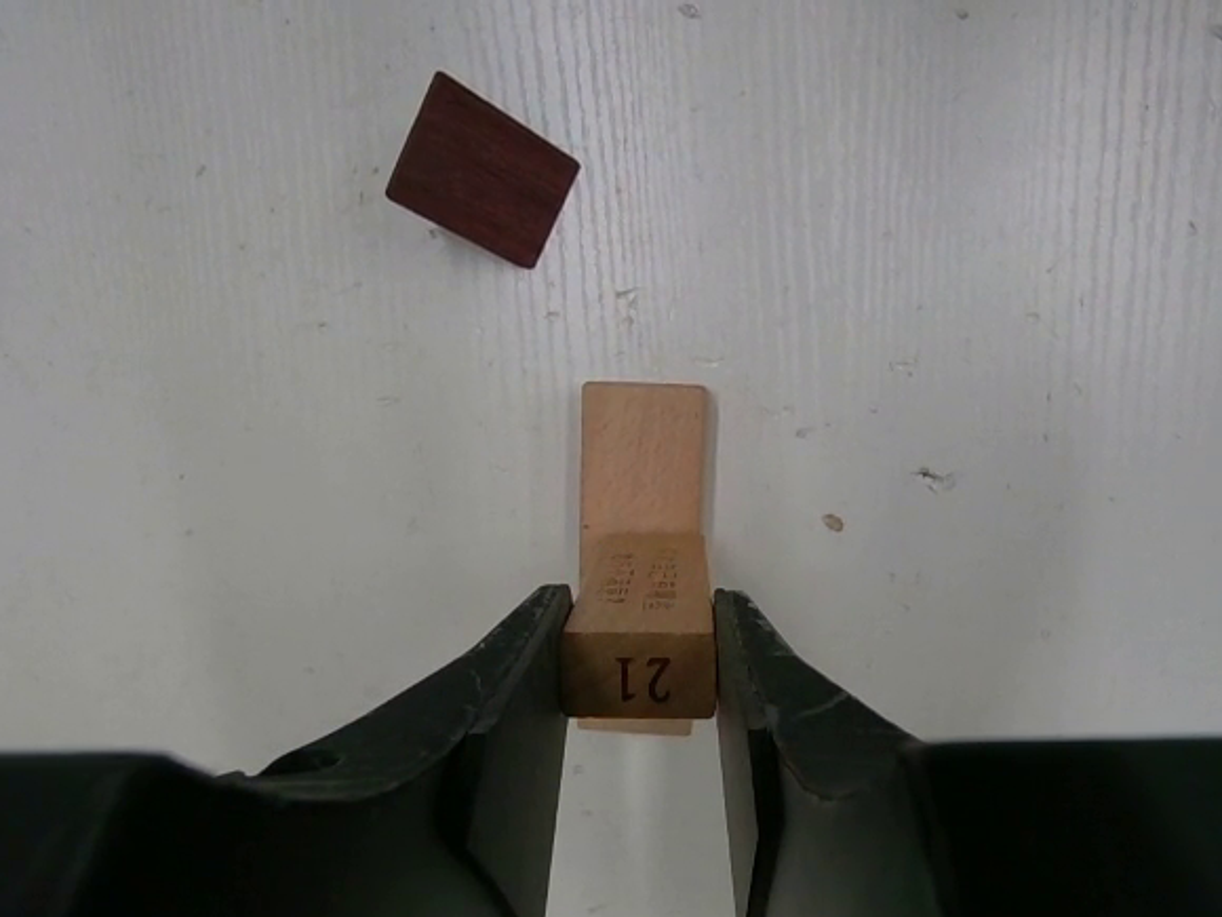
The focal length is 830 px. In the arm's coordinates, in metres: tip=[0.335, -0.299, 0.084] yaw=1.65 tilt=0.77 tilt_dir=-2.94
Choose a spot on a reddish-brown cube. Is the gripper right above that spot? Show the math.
Reddish-brown cube: at (477, 169)
Going straight down, the gripper lands at: (639, 607)
Error right in the image ≈ -0.044 m
Error up in the image ≈ 0.091 m
Image right, in the arm's axes = (cos(yaw), sin(yaw)) = (cos(1.65), sin(1.65)) = (-0.079, 0.997)
Image up, in the arm's axes = (-sin(yaw), cos(yaw)) = (-0.997, -0.079)
Move = error right × image right + error up × image up = -0.044 × (-0.079, 0.997) + 0.091 × (-0.997, -0.079) = (-0.087, -0.051) m
New position = tip + move = (0.335, -0.299) + (-0.087, -0.051) = (0.248, -0.350) m
Length of the move = √((-0.087)² + (-0.051)²) = 0.101 m
Lined up (within 0.02 m)? 0.101 ≥ 0.02, so no
